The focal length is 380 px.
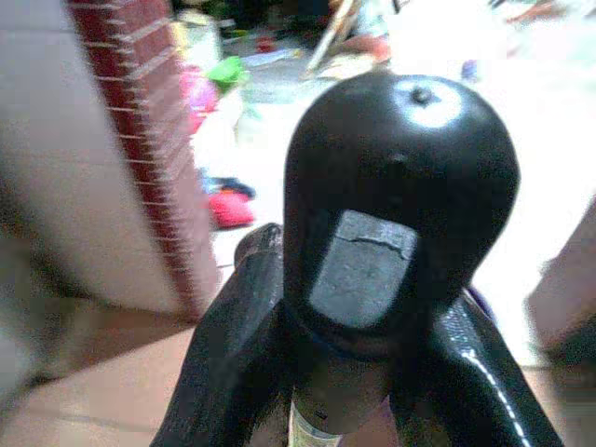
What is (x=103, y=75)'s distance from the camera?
575 mm

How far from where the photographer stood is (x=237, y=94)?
115.0 centimetres

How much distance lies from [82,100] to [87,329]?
24.53 inches

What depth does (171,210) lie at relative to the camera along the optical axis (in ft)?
2.454

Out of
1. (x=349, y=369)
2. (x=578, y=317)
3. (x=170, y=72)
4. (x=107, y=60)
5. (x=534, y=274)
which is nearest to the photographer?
(x=349, y=369)

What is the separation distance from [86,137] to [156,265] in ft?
1.080

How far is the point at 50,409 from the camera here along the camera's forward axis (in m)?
0.859

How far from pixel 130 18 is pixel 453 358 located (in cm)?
63.6

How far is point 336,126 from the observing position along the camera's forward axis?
2.36 inches

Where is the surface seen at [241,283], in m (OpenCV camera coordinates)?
(-0.010, 0.011, 0.069)

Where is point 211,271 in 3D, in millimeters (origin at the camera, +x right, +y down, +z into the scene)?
(-228, 133, 1003)

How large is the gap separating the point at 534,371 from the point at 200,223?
86.7 centimetres

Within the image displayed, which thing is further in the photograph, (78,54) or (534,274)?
(534,274)

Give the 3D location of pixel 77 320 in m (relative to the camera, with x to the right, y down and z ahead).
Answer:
(-0.554, 0.251, 0.955)

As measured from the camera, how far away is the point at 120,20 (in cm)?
52.4

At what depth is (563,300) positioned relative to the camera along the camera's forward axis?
862mm

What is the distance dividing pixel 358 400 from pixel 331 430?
0.090ft

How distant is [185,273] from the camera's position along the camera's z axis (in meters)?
0.867

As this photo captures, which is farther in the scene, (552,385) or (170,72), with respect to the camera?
(552,385)

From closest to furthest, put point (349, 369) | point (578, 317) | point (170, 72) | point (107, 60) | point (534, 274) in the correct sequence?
1. point (349, 369)
2. point (107, 60)
3. point (170, 72)
4. point (578, 317)
5. point (534, 274)

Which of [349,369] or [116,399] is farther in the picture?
[116,399]

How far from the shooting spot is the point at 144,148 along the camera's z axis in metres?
0.650

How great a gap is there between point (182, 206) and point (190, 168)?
8.9 centimetres
